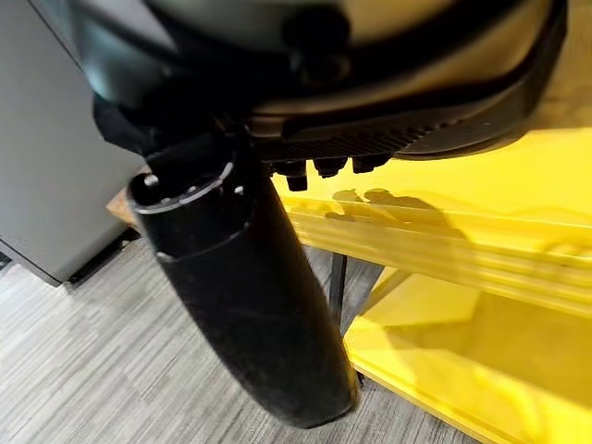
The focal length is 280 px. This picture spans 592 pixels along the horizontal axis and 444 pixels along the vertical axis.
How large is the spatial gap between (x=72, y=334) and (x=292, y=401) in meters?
1.799

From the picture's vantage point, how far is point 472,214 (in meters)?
0.161

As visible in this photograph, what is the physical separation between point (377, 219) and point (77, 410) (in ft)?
4.489

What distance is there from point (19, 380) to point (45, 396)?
0.314 m

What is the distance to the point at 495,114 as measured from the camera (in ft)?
0.547

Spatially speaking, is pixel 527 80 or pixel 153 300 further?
pixel 153 300

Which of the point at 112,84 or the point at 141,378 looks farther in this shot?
the point at 141,378

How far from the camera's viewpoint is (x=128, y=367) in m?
1.062

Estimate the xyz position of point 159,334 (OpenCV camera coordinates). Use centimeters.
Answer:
(-54.2, 42.2, 111.9)

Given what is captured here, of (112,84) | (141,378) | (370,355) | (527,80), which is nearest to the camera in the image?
(112,84)

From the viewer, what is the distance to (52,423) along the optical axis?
1022 millimetres

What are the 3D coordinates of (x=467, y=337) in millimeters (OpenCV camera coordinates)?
(304, 190, 488)

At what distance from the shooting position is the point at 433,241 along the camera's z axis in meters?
0.163

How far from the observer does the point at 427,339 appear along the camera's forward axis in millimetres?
514

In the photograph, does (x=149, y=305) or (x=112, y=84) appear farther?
(x=149, y=305)

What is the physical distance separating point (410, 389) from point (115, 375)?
1104mm

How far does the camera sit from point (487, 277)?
0.146 metres

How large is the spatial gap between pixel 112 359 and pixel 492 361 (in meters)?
1.302

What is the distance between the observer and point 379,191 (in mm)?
218

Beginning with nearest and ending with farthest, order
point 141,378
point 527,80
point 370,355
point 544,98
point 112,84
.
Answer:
point 112,84 < point 527,80 < point 544,98 < point 370,355 < point 141,378

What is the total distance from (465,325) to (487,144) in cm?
42.5

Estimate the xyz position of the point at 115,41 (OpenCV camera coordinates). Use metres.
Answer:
(-0.029, -0.030, 0.045)

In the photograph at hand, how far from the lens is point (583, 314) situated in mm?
118
